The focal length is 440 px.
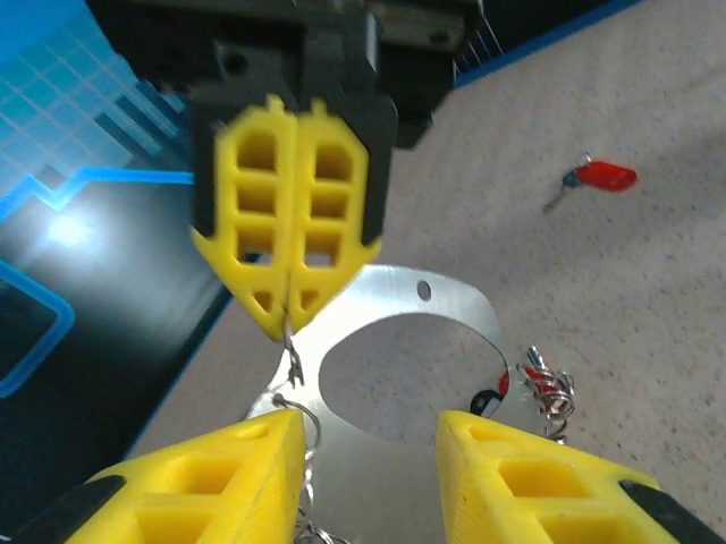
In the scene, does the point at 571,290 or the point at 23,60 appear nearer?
the point at 571,290

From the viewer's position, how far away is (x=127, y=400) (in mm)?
593

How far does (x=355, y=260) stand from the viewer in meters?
0.121

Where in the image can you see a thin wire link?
(292, 362)

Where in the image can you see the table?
(635,295)

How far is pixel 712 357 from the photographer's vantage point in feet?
0.702

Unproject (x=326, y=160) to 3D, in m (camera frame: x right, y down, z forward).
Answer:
(-0.010, -0.030, 0.118)

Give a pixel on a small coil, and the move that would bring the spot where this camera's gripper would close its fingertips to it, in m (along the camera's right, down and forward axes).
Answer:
(546, 388), offset (0.102, 0.031, 0.154)

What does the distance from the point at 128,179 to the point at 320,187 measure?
2.038 feet

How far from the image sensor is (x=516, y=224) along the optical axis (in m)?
0.371

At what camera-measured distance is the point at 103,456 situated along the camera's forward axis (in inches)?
22.29

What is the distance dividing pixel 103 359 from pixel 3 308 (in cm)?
12.6

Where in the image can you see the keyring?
[453,324]

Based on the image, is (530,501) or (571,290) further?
(571,290)

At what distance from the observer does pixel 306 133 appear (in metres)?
0.110

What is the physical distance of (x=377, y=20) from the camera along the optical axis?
115 mm

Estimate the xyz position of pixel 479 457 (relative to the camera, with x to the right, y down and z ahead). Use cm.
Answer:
(1.8, 3.0, 7.0)

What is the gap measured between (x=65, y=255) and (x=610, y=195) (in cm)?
61.8

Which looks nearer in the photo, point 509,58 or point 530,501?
point 530,501

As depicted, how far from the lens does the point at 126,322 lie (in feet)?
1.988

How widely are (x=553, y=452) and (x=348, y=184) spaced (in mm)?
77
